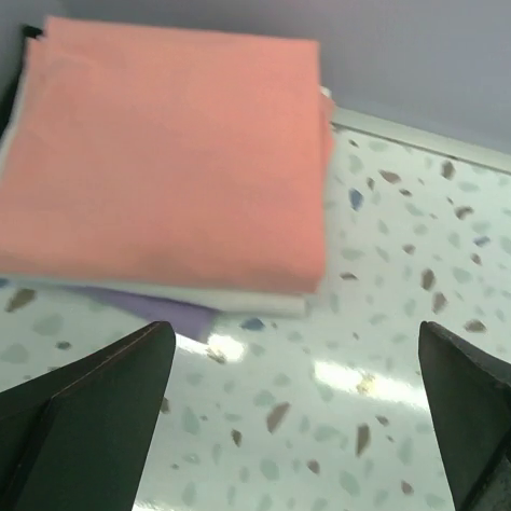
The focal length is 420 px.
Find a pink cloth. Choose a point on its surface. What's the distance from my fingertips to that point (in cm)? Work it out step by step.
Where the fingertips would meet: at (294, 331), depth ≈ 14.8 cm
Pink cloth: at (167, 159), depth ≈ 33.1 cm
Ahead = object depth - fingertip depth = 33.1 - 14.8 = 18.3 cm
Right of the fingertips ≈ -11.0 cm
Down from the fingertips ≈ -10.6 cm
Distance = √(ahead² + right² + down²) = √(18.3² + (-11.0)² + (-10.6)²) = 23.8 cm
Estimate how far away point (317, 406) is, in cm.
35.4
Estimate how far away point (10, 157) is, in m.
0.319
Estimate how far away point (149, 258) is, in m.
0.304
